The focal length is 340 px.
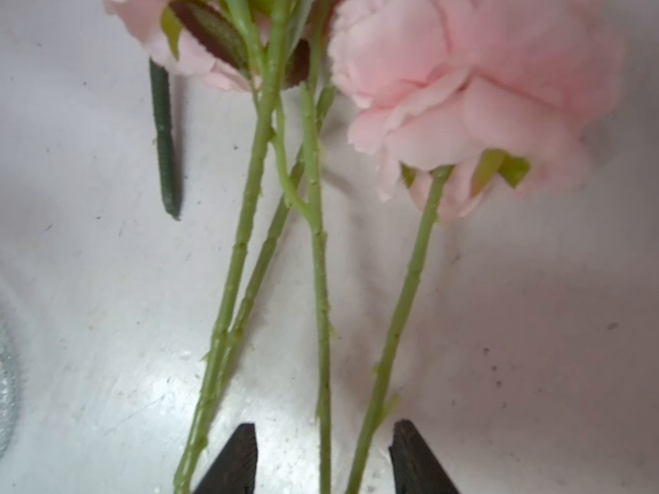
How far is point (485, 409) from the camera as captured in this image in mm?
123

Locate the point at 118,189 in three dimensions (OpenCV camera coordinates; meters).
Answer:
(-0.089, -0.023, 0.142)

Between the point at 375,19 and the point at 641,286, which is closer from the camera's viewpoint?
the point at 375,19

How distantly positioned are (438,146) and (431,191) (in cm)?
3.2

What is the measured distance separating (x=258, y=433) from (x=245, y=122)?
0.116 metres

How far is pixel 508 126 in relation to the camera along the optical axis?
76 millimetres

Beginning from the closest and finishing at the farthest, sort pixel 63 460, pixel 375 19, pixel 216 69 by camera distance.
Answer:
pixel 375 19
pixel 216 69
pixel 63 460

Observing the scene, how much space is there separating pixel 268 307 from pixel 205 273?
29 mm

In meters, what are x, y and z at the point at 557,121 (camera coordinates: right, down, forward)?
(0.053, -0.027, 0.079)

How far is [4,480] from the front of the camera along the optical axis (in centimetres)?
14.3

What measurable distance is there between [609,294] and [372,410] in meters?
0.092

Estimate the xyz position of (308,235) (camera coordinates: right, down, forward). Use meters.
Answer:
(-0.009, -0.004, 0.132)

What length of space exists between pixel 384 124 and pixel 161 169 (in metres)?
0.095

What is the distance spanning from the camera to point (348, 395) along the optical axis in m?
0.128

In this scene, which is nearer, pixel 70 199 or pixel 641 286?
pixel 641 286

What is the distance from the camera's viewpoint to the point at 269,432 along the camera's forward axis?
0.131 m

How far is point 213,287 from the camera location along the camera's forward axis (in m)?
0.136

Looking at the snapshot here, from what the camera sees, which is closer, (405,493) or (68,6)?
(405,493)

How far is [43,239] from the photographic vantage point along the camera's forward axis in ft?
0.475

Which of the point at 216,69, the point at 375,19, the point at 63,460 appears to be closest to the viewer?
the point at 375,19

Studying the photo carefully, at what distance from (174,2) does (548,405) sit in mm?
174

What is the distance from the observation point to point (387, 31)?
8.1 centimetres

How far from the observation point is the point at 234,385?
0.437 ft
